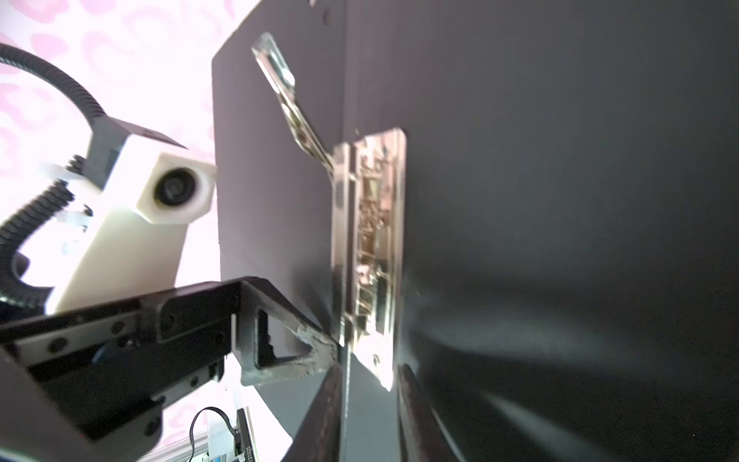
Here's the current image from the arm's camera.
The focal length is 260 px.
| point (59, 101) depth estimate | 15.6 inches |
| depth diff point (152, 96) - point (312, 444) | 15.3 inches |
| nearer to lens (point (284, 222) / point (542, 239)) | point (542, 239) |
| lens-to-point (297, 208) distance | 6.9 inches |
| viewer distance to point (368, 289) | 5.0 inches |
